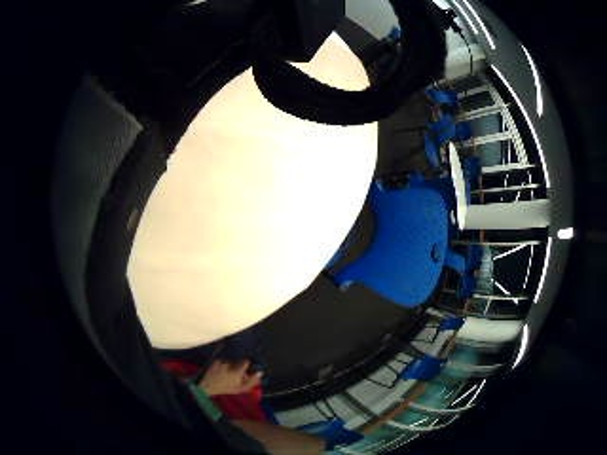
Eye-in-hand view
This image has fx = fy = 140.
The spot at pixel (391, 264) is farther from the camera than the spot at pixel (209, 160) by 29.4 cm.
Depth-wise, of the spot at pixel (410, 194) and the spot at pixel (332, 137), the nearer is the spot at pixel (332, 137).
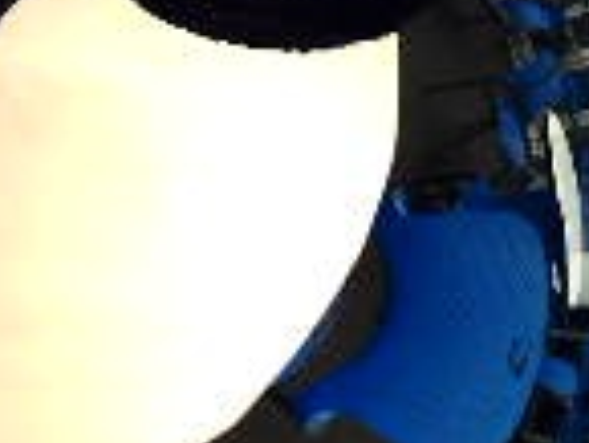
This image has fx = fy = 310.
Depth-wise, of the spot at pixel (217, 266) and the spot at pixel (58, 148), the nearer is the spot at pixel (58, 148).
